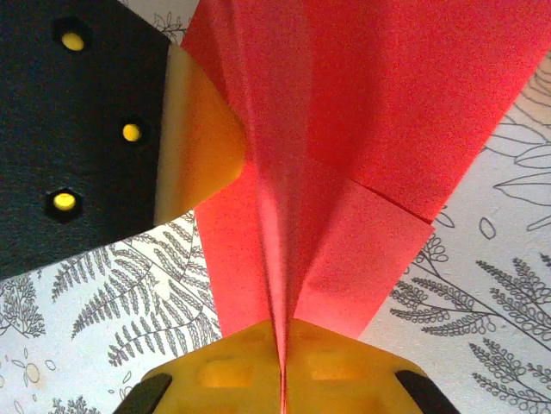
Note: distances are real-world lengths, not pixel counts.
Input: Say how far point (x=521, y=87) is from point (x=206, y=45). Roughly is fine.
Output: ~9 centimetres
Input: how far point (x=294, y=282) from point (x=456, y=178)
Roughly is fine.
Output: ~5 centimetres
Input: Quick one: depth of point (x=456, y=178)? Roughly is fine.
Output: ~9 centimetres
Input: Camera distance of point (x=521, y=87)? Roughly is fine.
Output: ~8 centimetres
